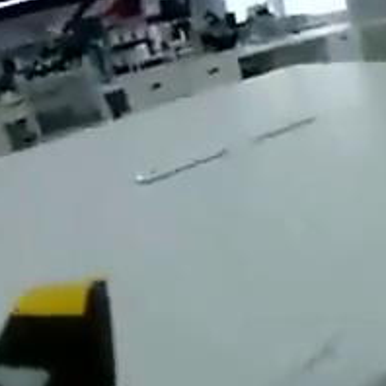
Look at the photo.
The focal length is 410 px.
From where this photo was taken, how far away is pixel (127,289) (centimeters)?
32.7cm
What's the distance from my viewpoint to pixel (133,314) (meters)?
0.292m
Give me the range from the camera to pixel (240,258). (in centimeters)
32.6cm
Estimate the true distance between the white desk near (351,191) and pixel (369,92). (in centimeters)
43.3cm
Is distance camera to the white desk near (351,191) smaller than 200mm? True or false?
false
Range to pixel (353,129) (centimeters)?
53.6cm
